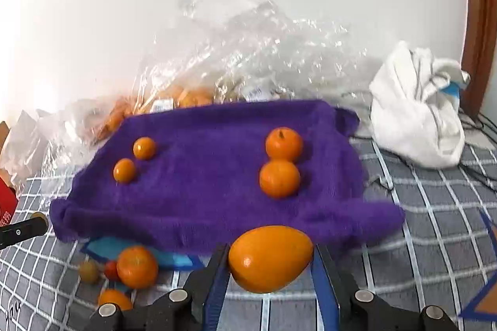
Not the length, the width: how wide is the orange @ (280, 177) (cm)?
4.0cm

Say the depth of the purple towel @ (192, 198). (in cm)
25.9cm

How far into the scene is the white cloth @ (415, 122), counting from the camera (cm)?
22.5cm

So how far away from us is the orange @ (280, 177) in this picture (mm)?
231mm

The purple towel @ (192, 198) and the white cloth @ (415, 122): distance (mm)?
262mm

